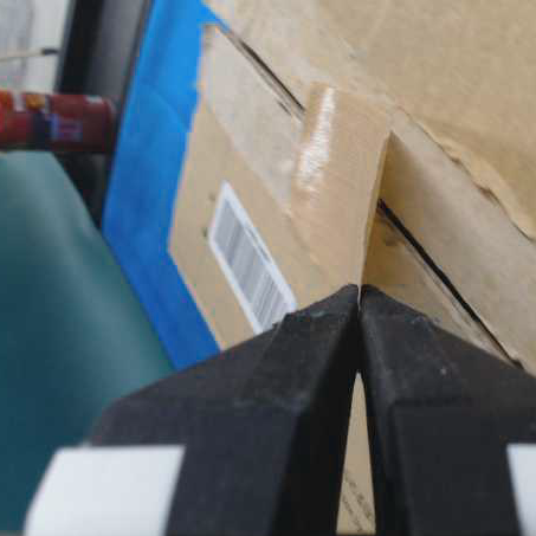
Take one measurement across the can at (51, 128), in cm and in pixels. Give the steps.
Real span: about 5.1 cm
Edges: (50, 150), (53, 93)
Apparent span = sqrt((53 - 50)^2 + (150 - 93)^2) = 57 px
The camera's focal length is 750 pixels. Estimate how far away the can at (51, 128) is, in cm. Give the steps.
Depth = focal length * real span / apparent span = 750 * 5.1 / 57 = 67.1 cm
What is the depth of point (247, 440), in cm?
6.9
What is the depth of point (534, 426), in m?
0.072
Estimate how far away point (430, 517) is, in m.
0.063
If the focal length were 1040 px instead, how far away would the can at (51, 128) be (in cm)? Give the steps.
Depth = focal length * real span / apparent span = 1040 * 5.1 / 57 = 93.1 cm
